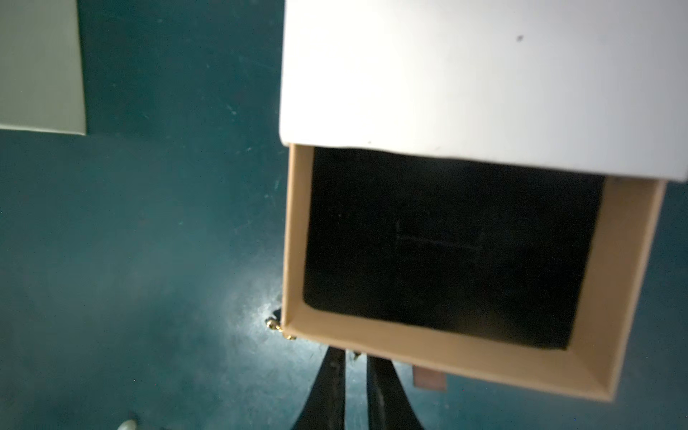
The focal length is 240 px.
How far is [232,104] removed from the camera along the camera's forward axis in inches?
4.26

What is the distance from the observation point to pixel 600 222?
0.071 m

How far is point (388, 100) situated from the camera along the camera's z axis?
0.060 meters

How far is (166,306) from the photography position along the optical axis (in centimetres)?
12.8

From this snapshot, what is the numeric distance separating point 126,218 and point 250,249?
72 mm

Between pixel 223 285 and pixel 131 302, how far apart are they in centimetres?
5.9

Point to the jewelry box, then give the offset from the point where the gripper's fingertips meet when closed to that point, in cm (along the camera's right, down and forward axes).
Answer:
[465,75], offset (2.4, -8.1, -3.7)

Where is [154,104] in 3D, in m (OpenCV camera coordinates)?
(-0.091, -0.048, 0.115)

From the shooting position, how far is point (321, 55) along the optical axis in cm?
6.2

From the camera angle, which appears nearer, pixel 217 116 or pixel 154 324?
pixel 217 116

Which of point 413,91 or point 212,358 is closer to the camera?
point 413,91

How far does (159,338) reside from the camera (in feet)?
0.432

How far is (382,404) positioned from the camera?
2.69 inches

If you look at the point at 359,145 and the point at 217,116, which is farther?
the point at 217,116

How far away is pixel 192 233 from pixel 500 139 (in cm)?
13.2

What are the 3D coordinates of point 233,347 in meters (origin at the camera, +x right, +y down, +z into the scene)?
(-0.057, 0.064, 0.124)

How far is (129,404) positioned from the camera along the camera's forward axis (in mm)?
141

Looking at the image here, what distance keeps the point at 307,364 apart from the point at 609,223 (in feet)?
0.407
